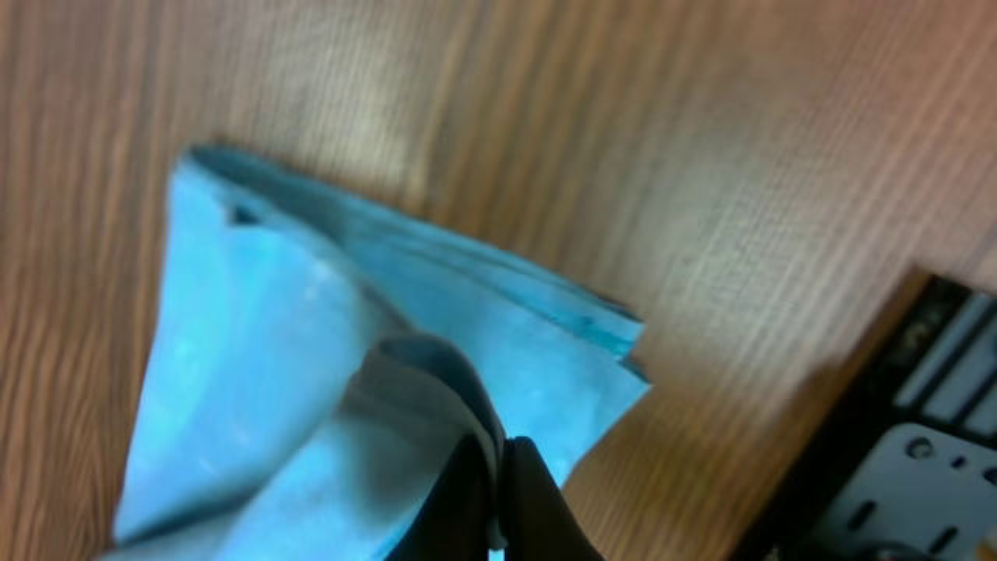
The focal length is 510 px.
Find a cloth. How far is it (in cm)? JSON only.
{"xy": [292, 257], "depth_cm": 18.5}
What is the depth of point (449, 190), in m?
0.181
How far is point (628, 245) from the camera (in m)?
0.190
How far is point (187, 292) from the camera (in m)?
0.190
